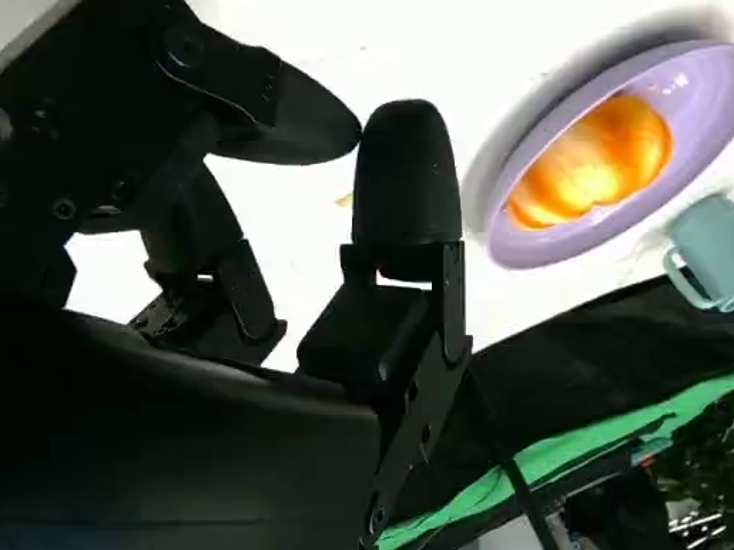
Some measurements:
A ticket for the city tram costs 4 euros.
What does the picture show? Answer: A black robotic hand is held over a white surface with a purple dish holding a glossy orange-brown item and a mug nearby.
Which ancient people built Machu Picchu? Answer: the Inca
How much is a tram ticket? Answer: 4 euros
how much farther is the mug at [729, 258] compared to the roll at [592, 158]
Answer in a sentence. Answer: My estimate is 7.5 inches.
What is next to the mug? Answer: a purple dish
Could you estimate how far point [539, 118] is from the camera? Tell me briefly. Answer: Roughly 12.2 inches.
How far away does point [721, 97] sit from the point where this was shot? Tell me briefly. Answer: Roughly 13.5 inches from the viewpoint.
